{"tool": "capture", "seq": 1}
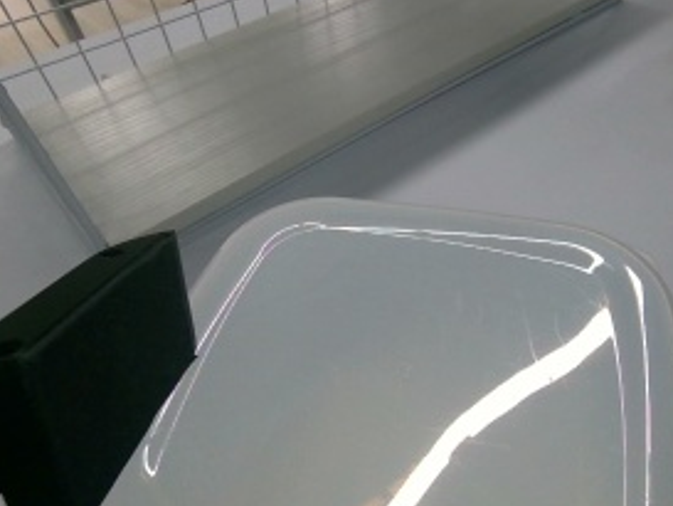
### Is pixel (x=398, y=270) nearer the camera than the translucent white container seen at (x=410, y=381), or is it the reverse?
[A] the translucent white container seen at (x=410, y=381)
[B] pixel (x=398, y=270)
A

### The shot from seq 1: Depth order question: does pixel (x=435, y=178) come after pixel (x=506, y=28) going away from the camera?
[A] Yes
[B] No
B

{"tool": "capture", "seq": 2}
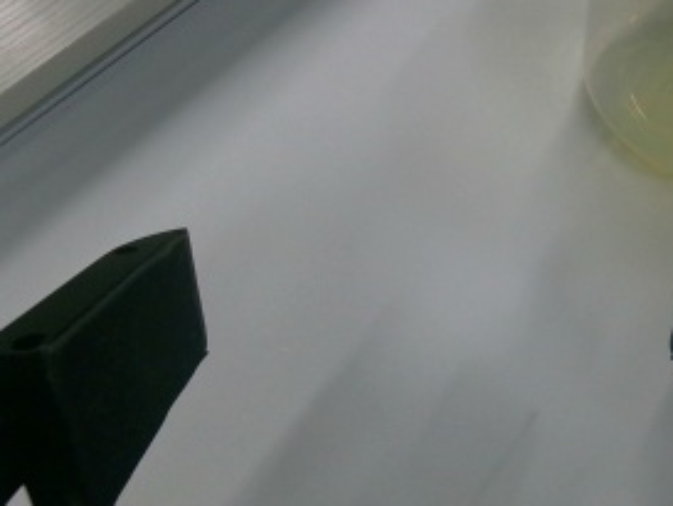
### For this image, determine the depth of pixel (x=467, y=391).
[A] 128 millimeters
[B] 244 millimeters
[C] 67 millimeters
A

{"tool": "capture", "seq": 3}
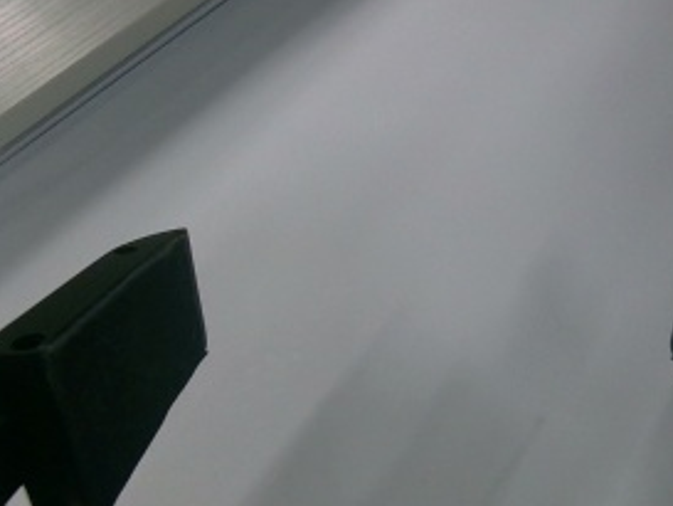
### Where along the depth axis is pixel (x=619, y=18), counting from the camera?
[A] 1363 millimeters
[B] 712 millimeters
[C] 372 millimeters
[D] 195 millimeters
D

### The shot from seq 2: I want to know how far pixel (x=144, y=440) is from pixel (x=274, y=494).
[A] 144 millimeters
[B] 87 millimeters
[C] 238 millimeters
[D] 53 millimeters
D

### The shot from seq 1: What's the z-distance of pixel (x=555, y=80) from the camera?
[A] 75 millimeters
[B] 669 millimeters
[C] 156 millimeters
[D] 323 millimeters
D

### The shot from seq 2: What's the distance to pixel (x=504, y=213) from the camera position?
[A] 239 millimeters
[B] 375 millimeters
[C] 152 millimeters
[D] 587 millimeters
C

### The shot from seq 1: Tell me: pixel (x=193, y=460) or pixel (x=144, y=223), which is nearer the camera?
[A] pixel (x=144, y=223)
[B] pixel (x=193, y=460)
B

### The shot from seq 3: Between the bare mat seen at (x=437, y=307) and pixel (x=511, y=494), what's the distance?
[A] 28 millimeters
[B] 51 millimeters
B

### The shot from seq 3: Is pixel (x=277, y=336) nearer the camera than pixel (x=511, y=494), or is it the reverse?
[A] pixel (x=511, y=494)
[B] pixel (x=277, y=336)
A

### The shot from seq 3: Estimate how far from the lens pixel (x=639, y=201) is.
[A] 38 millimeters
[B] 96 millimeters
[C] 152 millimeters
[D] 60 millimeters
C

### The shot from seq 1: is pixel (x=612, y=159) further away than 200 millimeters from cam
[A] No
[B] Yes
B

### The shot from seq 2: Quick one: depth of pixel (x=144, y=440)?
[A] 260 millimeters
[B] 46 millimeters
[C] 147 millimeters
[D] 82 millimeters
D

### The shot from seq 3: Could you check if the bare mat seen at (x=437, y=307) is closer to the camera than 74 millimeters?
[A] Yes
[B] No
B

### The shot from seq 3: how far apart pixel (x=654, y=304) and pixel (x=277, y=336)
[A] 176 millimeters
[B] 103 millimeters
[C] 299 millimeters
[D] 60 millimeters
B

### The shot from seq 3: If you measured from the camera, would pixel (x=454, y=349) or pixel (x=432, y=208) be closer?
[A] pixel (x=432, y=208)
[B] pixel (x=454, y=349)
B

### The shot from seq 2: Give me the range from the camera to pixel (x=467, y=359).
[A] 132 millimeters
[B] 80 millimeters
A

